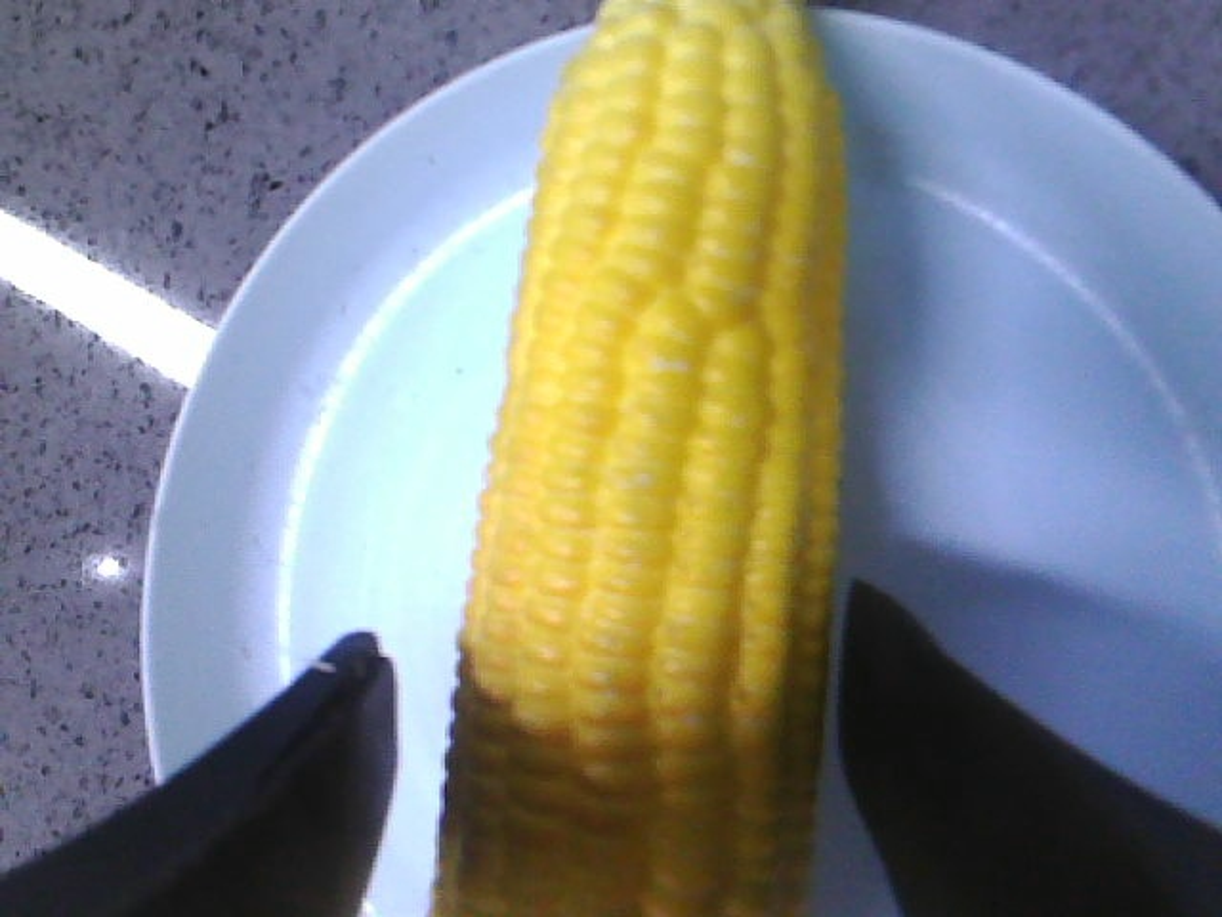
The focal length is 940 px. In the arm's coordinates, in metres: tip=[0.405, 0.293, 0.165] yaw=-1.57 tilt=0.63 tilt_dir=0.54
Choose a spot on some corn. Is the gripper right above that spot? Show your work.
Corn: at (634, 759)
Where the gripper would land: (629, 694)
Offset right in the image ≈ 0.006 m
Offset up in the image ≈ -0.005 m
Image right, in the arm's axes = (cos(yaw), sin(yaw)) = (cos(-1.57), sin(-1.57)) = (0.001, -1.000)
Image up, in the arm's axes = (-sin(yaw), cos(yaw)) = (1.000, 0.001)
Move = offset right * image right + offset up * image up = 0.006 * (0.001, -1.000) + (-0.005) * (1.000, 0.001) = (-0.005, -0.006) m
New position = tip + move = (0.405, 0.293) + (-0.005, -0.006) = (0.400, 0.287) m
Length of the move = sqrt((-0.005)^2 + (-0.006)^2) = 0.008 m
Lined up (within 0.02 m)? 0.008 < 0.02, so yes
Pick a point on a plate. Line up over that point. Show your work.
Plate: at (1033, 449)
Where the gripper would land: (629, 694)
Offset right in the image ≈ 0.050 m
Offset up in the image ≈ 0.031 m
Image right, in the arm's axes = (cos(yaw), sin(yaw)) = (cos(-1.57), sin(-1.57)) = (0.001, -1.000)
Image up, in the arm's axes = (-sin(yaw), cos(yaw)) = (1.000, 0.001)
Move = offset right * image right + offset up * image up = 0.050 * (0.001, -1.000) + 0.031 * (1.000, 0.001) = (0.031, -0.050) m
New position = tip + move = (0.405, 0.293) + (0.031, -0.050) = (0.436, 0.243) m
Length of the move = sqrt(0.031^2 + (-0.050)^2) = 0.059 m
Lined up to begin with (within 0.02 m)? 0.059 >= 0.02, so no
